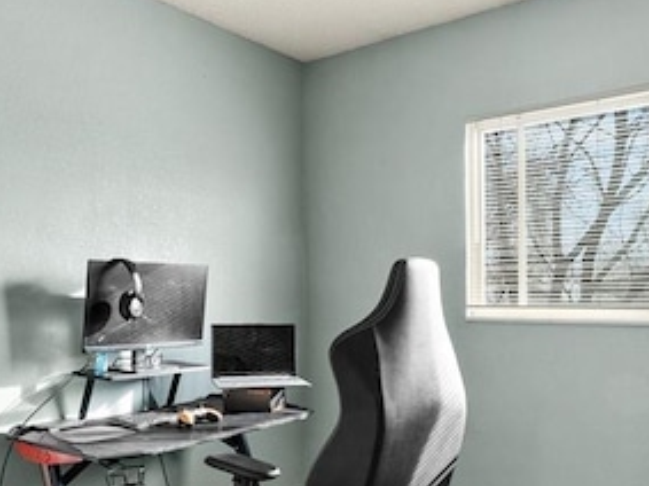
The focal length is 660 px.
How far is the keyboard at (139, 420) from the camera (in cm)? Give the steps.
Opposite edges: (111, 422), (178, 414)
Physical span ≈ 26.5 cm
Span in the image = sqrt((178 - 111)^2 + (422 - 414)^2) = 67 px
Distance = focal length * physical span / span in the image = 660 * 26.5 / 67 = 261.0 cm
